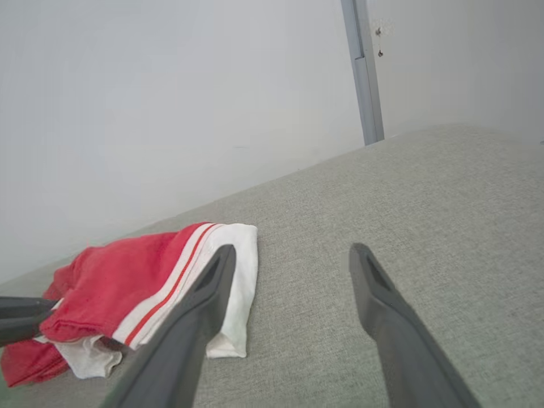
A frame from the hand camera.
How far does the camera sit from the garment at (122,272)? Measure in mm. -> 242 mm
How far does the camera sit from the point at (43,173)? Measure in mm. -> 524 mm
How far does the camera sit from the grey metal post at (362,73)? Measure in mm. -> 574 mm
